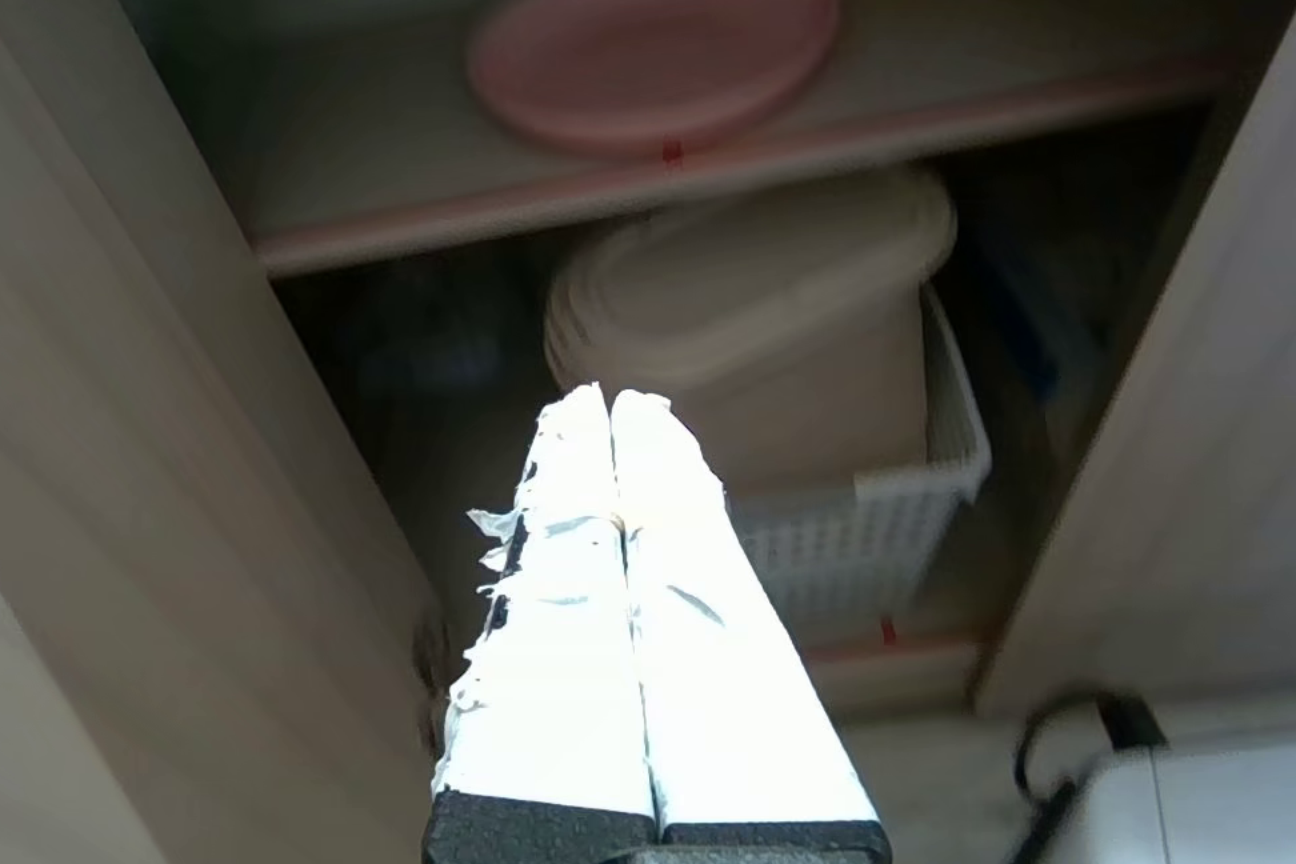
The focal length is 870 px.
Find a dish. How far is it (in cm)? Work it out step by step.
Position in the image: (652, 60)
Edges: (467, 72), (815, 72)
Size in the image = 815 − 467 = 348 px
Actual size ≈ 18.8 cm
Depth = focal length × actual size / size in the image = 870 × 18.8 / 348 = 47.0 cm
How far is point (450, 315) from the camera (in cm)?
100.7
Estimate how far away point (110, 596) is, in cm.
28.7
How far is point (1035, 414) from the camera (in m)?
0.618
